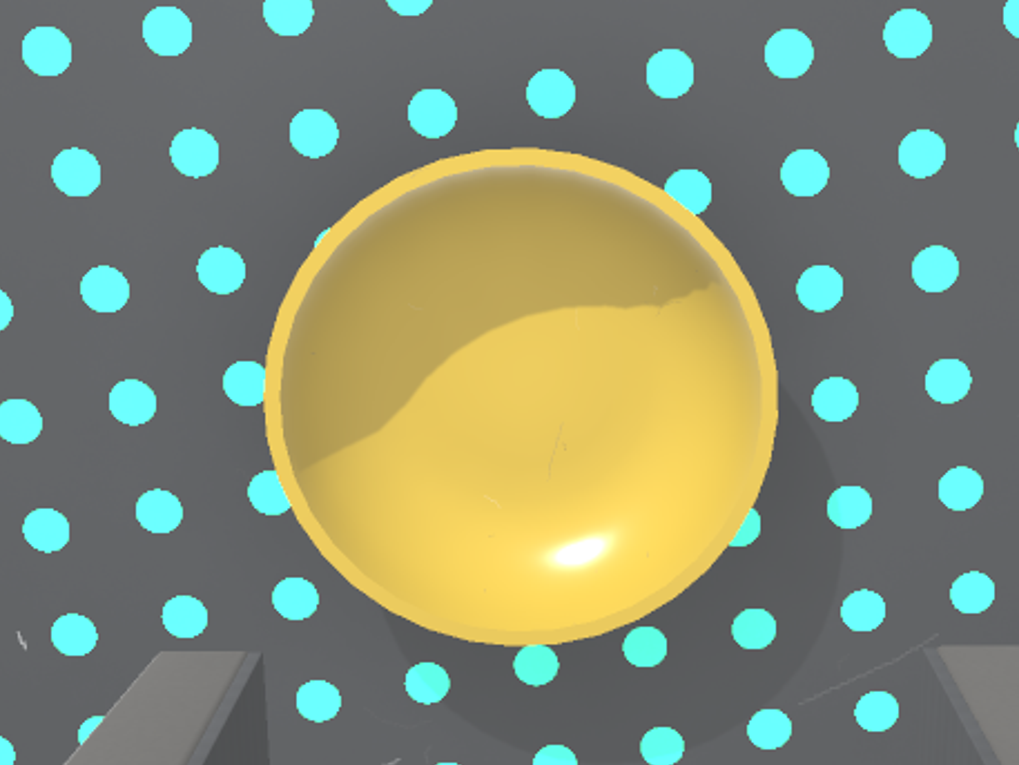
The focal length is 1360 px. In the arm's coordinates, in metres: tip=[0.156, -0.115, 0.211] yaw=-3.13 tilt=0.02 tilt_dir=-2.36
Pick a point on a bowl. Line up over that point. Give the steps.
Bowl: pixel (520, 398)
Spot straight below the gripper: (583, 409)
Gap right in the image ~ -0.012 m
Gap up in the image ~ 0.002 m
Image right, in the arm's axes = (cos(yaw), sin(yaw)) = (cos(-3.13), sin(-3.13)) = (-1.000, -0.012)
Image up, in the arm's axes = (-sin(yaw), cos(yaw)) = (0.012, -1.000)
Move = gap right * image right + gap up * image up = -0.012 * (-1.000, -0.012) + 0.002 * (0.012, -1.000) = (0.012, -0.002) m
New position = tip + move = (0.156, -0.115) + (0.012, -0.002) = (0.168, -0.117) m
Length of the move = sqrt(0.012**2 + (-0.002)**2) = 0.012 m
Lined up before moving (within 0.02 m)? 0.012 < 0.02, so yes
